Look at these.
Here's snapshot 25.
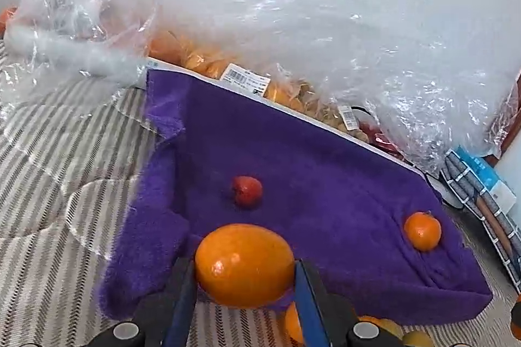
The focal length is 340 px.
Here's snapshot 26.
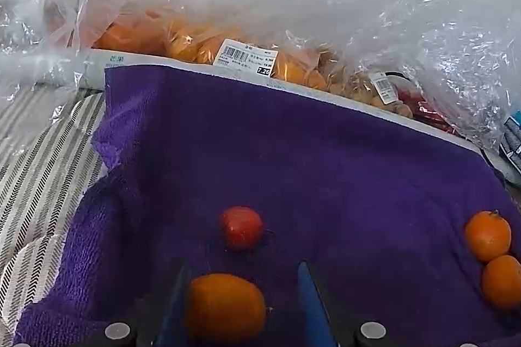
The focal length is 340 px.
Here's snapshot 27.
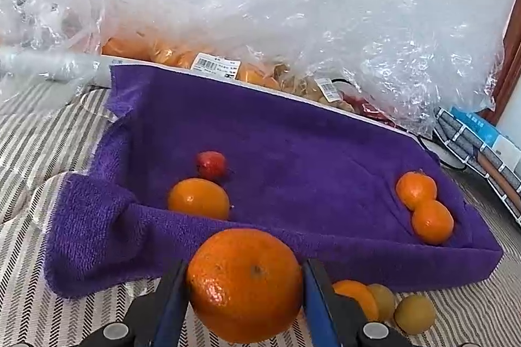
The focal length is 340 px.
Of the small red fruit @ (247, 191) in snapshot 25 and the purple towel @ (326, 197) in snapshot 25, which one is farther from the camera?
purple towel
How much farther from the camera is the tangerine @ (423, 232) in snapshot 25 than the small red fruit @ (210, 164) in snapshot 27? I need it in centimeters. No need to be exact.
7
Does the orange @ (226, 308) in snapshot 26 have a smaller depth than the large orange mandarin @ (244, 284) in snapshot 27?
No
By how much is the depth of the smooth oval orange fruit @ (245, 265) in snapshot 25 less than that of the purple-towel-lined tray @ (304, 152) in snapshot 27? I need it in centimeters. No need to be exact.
22
